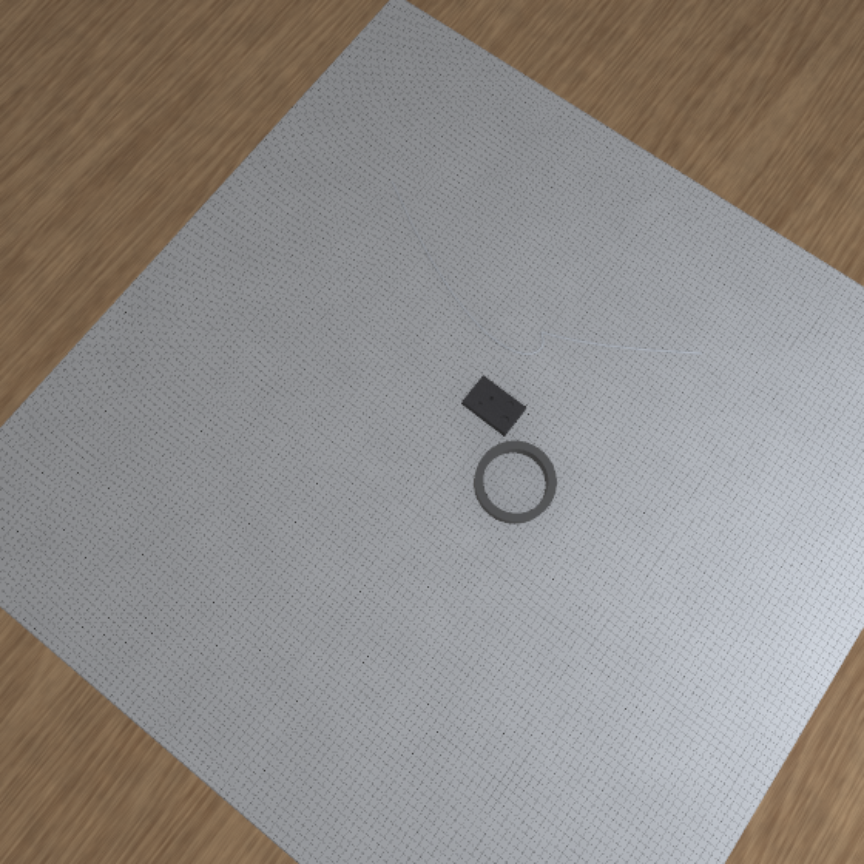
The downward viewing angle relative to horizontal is 77 deg.
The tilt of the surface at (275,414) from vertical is 90 deg.
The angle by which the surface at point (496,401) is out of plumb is 89 deg.
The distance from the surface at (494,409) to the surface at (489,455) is 6 centimeters.
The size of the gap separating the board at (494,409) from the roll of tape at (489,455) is 1 centimeter.
